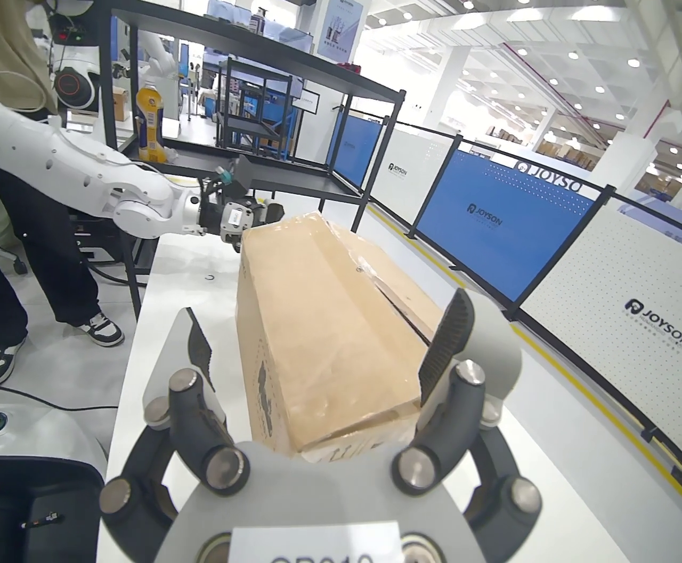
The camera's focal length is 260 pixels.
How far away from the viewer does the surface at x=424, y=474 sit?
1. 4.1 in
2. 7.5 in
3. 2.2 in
3.
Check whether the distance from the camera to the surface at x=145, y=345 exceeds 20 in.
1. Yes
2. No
2.
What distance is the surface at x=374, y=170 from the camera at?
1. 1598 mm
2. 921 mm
2.
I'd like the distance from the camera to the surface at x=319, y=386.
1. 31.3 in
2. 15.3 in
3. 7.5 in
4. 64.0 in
3.
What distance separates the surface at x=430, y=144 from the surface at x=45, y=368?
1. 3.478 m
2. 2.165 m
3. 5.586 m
1.
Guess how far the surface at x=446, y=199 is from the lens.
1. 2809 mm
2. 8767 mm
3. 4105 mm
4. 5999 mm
1.
